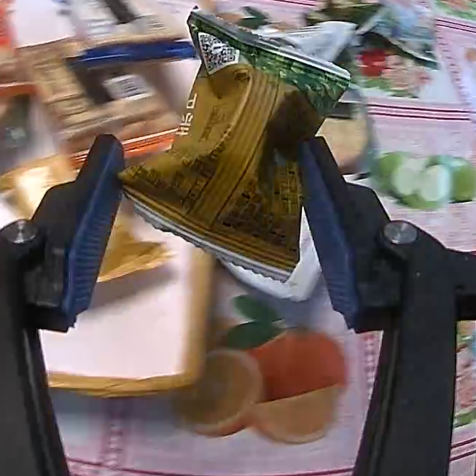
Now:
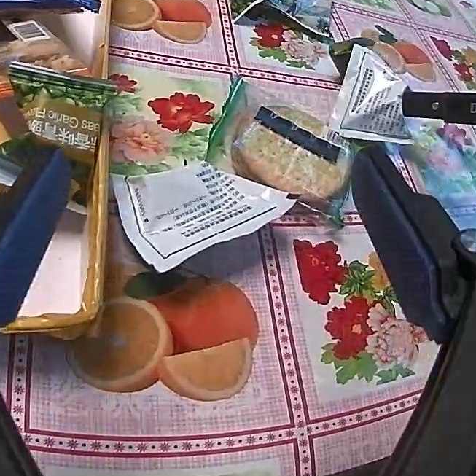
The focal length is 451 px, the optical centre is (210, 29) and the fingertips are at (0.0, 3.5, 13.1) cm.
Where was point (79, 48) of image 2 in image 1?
[180, 100]
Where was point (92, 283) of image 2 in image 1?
[189, 349]
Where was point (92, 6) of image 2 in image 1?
[189, 54]
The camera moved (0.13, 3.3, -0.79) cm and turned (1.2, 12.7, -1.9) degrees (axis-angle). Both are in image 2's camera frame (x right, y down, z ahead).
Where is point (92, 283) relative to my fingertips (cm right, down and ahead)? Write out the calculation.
Same point in image 1: (189, 349)
Lens distortion: too large to triangulate
Depth by eye: about 14.3 cm
Right of the camera: about -4.3 cm
Down from the camera: about 9.3 cm
Offset = (right, down, depth) - fingertips = (-4.3, 9.3, 14.3) - (0.0, 3.5, 13.1) = (-4.3, 5.8, 1.2) cm
Would the fingertips close on that exact spot? no
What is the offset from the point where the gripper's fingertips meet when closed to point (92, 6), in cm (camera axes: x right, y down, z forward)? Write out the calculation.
Same point in image 1: (189, 54)
Lens distortion: small
Without the rotation = (189, 54) rotated by (-1.2, -12.7, 1.9) degrees = (85, 62)
Disparity in y = 62 - 6 = 56 px
Pixels from centre = 62 - 29 = 33 px
Depth = (focal length * move down - pixels from centre * move ahead) / disparity = (451 * 3.3 - 33 * (-0.79)) / 56 = (1488.3 - (-26.07)) / 56 = 1514.37 / 56 = 27.0 cm
Right of the camera: about -7.3 cm
Down from the camera: about -1.5 cm
Offset = (right, down, depth) - fingertips = (-7.3, -1.5, 27.0) - (0.0, 3.5, 13.1) = (-7.3, -5.0, 13.9) cm
Would the fingertips close on that exact spot? no
